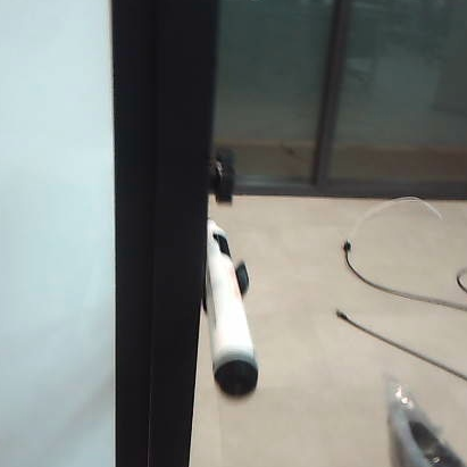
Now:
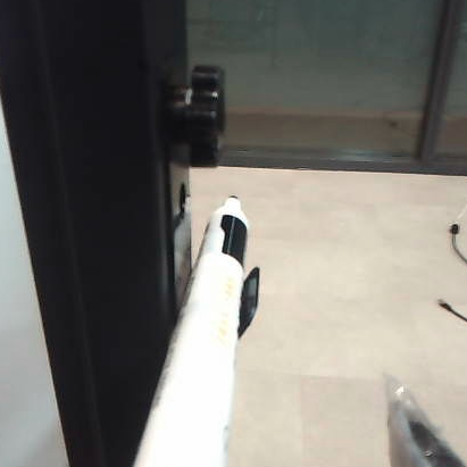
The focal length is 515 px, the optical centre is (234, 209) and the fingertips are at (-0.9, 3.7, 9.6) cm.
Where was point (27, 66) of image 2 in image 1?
[141, 146]
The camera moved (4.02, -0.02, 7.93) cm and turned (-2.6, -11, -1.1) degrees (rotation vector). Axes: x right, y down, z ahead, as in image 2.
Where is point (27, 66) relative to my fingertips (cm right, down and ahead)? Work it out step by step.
Match in image 1: (141, 146)
Lens distortion: small
Corrected for the turn = (141, 146) rotated by (2.6, 11, 1.1) degrees = (242, 122)
Shift in x = 242 - 27 = 215 px
Pixels from centre = 242 - 234 = 8 px
Depth = (focal length * move right - pixels from centre * move ahead) / shift = (515 * 4.02 - 8 * 7.93) / 215 = (2070.3 - 63.44) / 215 = 2006.86 / 215 = 9.3 cm
Right of the camera = (x - centre x) * depth / focal length = (27 - 234) * 9.3 / 515 = -3.7 cm
Down from the camera = (y - centre y) * depth / focal length = (66 - 209) * 9.3 / 515 = -2.6 cm
From the fingertips = (right, down, depth) - fingertips = (-3.7, -2.6, 9.3) - (-0.9, 3.7, 9.6) = (-2.8, -6.3, -0.3) cm
Between the fingers? no
